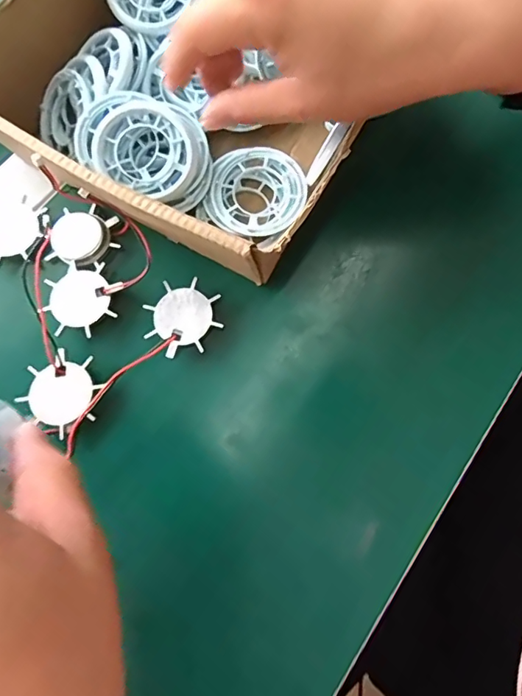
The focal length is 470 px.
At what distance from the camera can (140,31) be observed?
0.902 ft

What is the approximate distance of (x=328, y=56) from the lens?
0.574ft

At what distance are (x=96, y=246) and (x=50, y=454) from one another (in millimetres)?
147

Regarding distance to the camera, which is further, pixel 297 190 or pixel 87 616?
pixel 297 190

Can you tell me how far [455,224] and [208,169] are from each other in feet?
0.73

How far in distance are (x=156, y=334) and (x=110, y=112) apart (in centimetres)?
13.1

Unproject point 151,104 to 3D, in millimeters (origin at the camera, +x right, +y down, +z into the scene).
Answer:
(-62, -144, 260)

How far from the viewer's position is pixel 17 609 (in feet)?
0.45

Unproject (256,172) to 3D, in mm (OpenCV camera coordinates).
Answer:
(-1, -116, 289)

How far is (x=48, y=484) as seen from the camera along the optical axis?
0.18 metres

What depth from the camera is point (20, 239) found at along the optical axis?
11.63 inches

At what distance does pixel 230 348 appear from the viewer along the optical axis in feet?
0.94

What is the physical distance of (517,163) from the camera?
0.32 meters

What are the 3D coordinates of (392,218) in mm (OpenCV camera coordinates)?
(119, -121, 396)

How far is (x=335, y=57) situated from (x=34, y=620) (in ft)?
0.67

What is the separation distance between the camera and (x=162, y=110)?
0.26 metres

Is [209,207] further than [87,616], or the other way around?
[209,207]

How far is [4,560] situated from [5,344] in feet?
0.60

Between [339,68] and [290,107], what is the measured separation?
0.03 m

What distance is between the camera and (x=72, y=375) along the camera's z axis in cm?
28.5

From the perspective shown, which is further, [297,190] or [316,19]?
[297,190]
